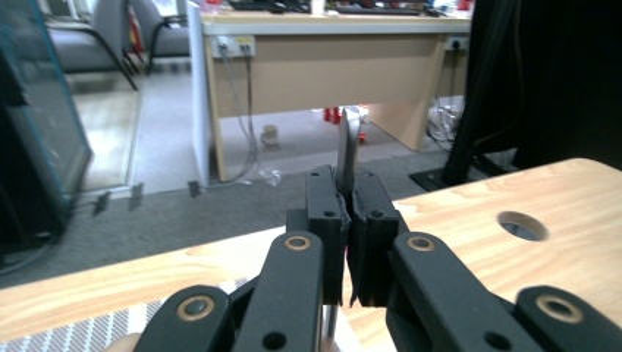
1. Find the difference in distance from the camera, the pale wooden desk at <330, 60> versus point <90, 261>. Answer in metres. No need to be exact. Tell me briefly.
Something like 0.4m.
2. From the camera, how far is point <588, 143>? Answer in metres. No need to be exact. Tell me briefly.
About 1.1m from the camera.
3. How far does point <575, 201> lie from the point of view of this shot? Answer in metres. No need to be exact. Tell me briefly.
Roughly 0.4m from the viewpoint.
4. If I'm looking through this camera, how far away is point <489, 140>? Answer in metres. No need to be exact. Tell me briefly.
Somewhere near 1.4m.
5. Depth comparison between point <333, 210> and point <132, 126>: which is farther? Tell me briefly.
Looks like point <132, 126>.
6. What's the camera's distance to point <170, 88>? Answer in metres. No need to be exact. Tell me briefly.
About 2.8m from the camera.
